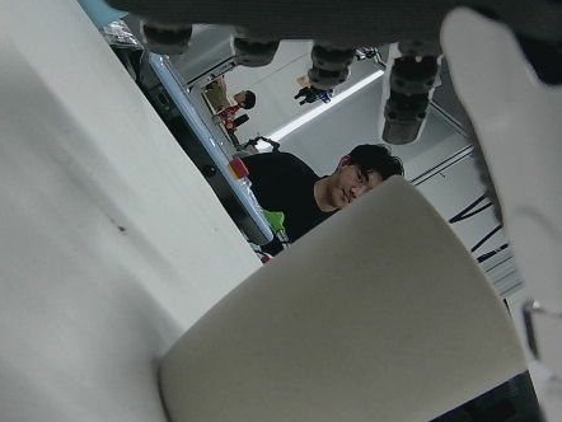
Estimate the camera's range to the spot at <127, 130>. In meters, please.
Looks like 0.386 metres.
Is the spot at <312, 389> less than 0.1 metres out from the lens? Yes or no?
no
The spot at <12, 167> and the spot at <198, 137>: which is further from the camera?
I think the spot at <198, 137>.
